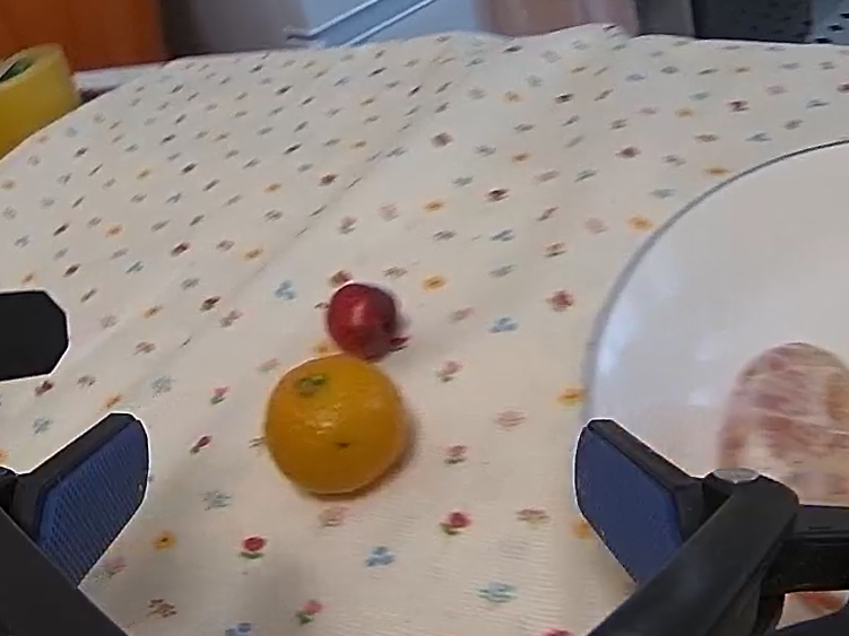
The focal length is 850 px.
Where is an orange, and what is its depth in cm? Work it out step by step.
Location: (336, 418)
Edge pixels: (273, 456), (398, 393)
Apparent size = √((398 - 273)² + (456 - 393)²) = 140 px
Physical size ≈ 3.8 cm
Depth = focal length × physical size / apparent size = 850 × 3.8 / 140 = 23.1 cm
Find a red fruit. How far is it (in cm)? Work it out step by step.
Location: (362, 316)
Edge pixels: (327, 328), (399, 314)
Apparent size = √((399 - 327)² + (328 - 314)²) = 73 px
Physical size ≈ 2.4 cm
Depth = focal length × physical size / apparent size = 850 × 2.4 / 73 = 27.9 cm
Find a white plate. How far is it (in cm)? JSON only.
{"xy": [839, 250], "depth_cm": 22.0}
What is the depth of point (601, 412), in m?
0.196
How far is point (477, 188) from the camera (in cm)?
34.7
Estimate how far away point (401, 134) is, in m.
0.393
